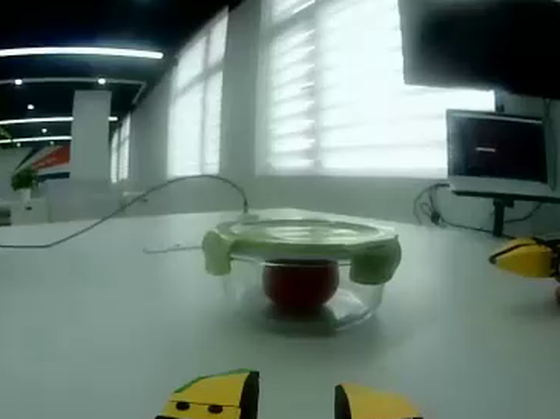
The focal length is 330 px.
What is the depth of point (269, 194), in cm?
239.3
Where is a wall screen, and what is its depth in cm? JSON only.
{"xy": [490, 37], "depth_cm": 74.6}
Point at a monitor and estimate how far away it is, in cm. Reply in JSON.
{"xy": [497, 152], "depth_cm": 87.2}
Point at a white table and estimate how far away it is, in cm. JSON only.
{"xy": [75, 346], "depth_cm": 19.1}
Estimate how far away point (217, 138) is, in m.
3.041
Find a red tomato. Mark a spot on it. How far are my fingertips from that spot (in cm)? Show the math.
Where the fingertips would meet: at (294, 365), depth ≈ 12.4 cm
Red tomato: at (301, 286), depth ≈ 27.9 cm
Ahead = object depth − fingertip depth = 27.9 − 12.4 = 15.5 cm
Right of the fingertips ≈ 0.3 cm
Down from the fingertips ≈ -1.1 cm
Distance = √(ahead² + right² + down²) = √(15.5² + 0.3² + (-1.1)²) = 15.5 cm
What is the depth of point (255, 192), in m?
2.534
